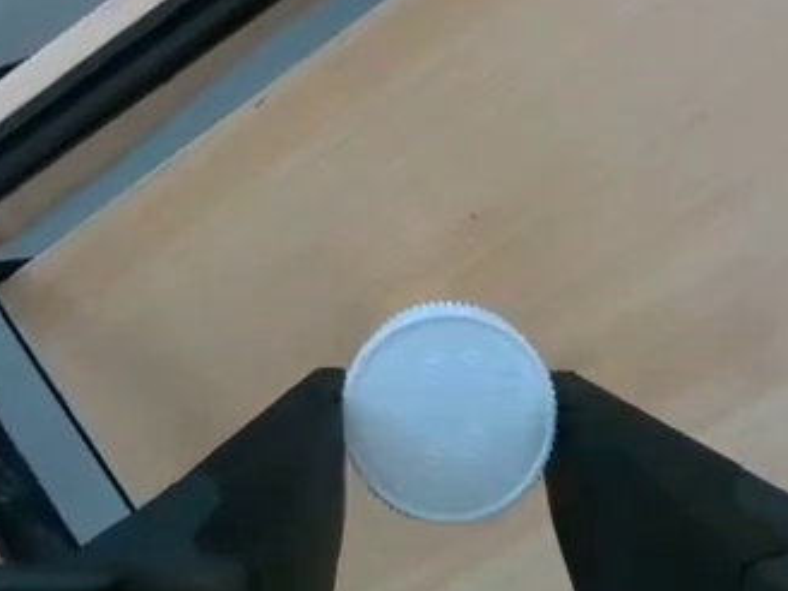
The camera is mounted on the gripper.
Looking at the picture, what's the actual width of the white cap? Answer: 0.026 m
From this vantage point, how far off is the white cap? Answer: 0.096 m
